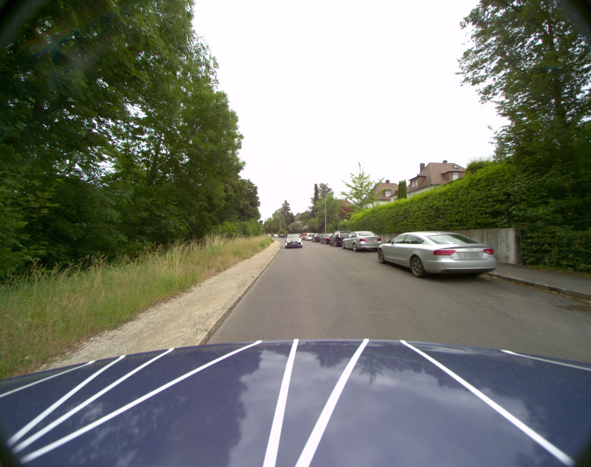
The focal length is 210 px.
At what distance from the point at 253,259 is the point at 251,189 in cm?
2436

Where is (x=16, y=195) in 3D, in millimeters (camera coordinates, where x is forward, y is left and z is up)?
(4042, 5464, 780)

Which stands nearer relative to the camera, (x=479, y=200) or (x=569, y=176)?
(x=569, y=176)

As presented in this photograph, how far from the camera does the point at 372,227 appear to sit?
773 inches

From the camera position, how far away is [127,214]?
972cm

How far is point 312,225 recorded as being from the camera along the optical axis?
51275mm

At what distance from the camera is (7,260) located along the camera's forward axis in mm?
4334

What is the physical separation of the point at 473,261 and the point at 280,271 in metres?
6.22

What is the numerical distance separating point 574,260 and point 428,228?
19.3 feet

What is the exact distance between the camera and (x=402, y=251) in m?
7.06

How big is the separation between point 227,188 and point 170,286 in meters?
19.5

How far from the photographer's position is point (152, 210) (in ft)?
35.4

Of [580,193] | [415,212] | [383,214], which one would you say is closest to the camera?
[580,193]

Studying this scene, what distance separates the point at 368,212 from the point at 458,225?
11.5 metres

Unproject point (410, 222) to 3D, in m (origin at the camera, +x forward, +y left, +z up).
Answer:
(13.40, -7.32, 0.88)

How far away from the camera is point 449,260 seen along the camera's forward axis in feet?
17.8

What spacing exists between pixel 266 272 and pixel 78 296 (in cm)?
570

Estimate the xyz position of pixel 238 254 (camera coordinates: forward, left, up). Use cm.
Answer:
(1108, 310, -101)

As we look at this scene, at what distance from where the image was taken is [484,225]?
818 cm

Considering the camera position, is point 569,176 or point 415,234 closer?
point 569,176

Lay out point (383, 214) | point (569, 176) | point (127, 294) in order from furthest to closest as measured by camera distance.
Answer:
point (383, 214), point (569, 176), point (127, 294)

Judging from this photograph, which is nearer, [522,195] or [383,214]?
[522,195]

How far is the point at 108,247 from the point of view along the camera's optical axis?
28.5ft
